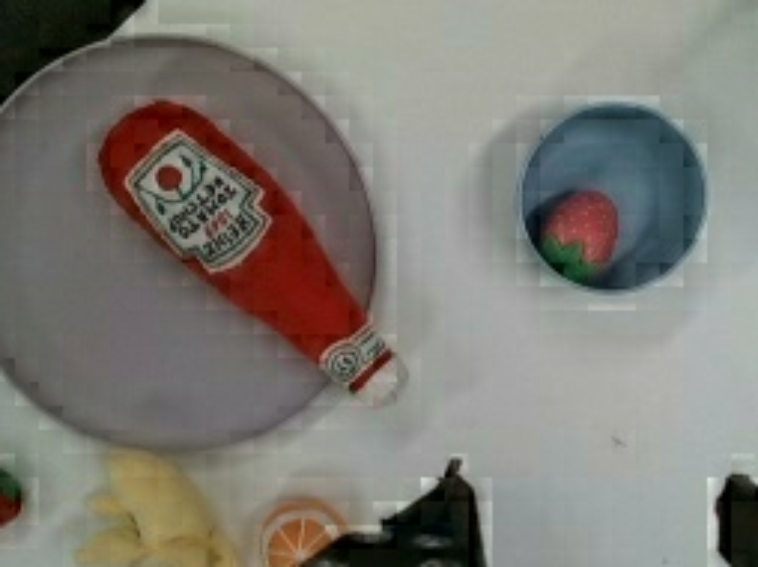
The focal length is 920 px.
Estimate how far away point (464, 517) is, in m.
0.141
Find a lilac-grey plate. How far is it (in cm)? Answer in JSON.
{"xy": [76, 350], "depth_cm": 55.2}
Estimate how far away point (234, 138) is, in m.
0.551
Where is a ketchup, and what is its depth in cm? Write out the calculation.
Position in the image: (237, 234)
Opposite edges: (223, 294), (298, 213)
Apparent size = √((298 − 223)² + (294 − 213)²) = 110 px
True size ≈ 6.2 cm
Distance = focal length × true size ÷ apparent size = 920 × 6.2 ÷ 110 = 51.9 cm
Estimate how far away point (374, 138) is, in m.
0.562
